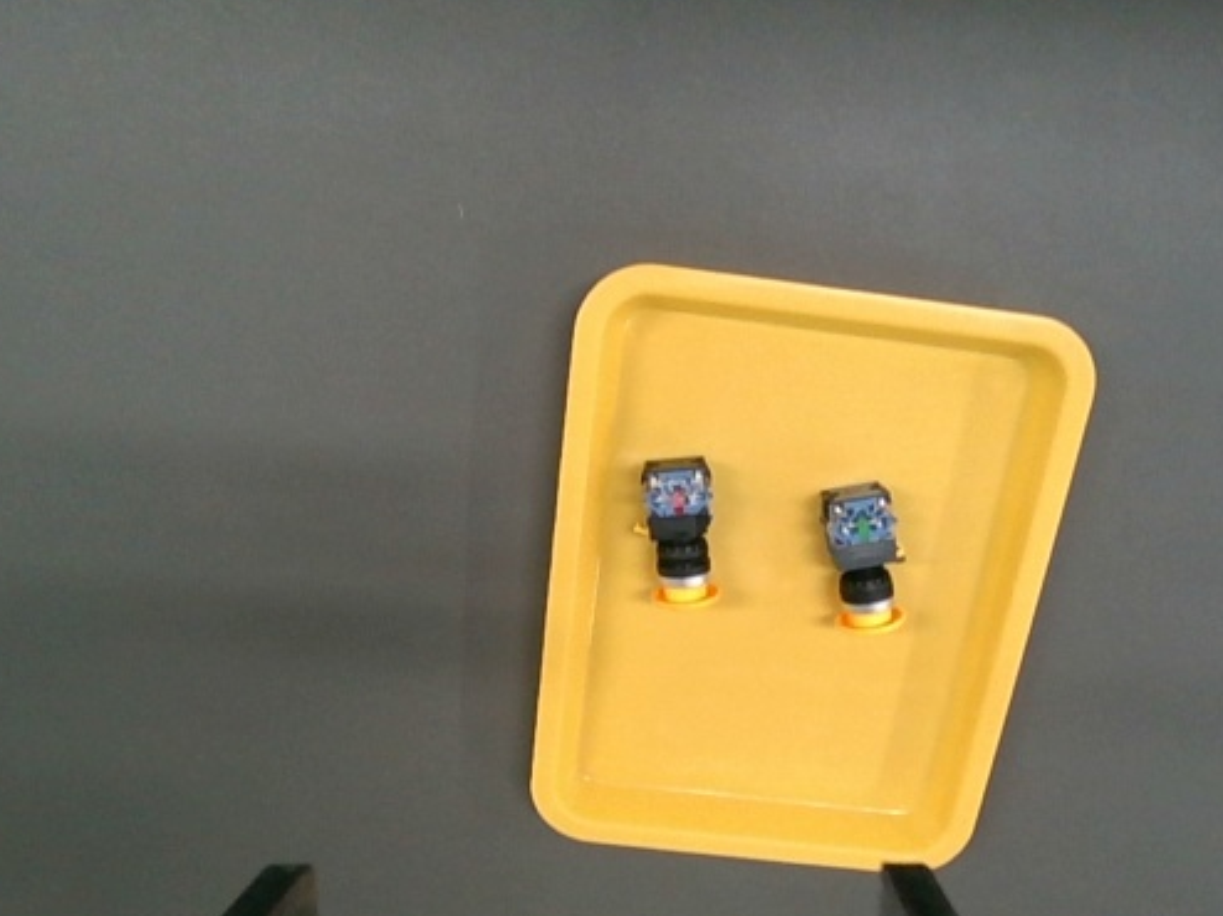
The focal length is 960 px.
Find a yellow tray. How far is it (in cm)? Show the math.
Location: (748, 729)
Edge pixels: (552, 544), (1034, 604)
Apparent size = √((1034 − 552)² + (604 − 544)²) = 486 px
True size ≈ 26.4 cm
Distance from the camera = focal length × true size / apparent size = 960 × 26.4 / 486 = 52.1 cm
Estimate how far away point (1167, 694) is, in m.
0.570
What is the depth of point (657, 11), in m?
0.453
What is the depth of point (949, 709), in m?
0.571
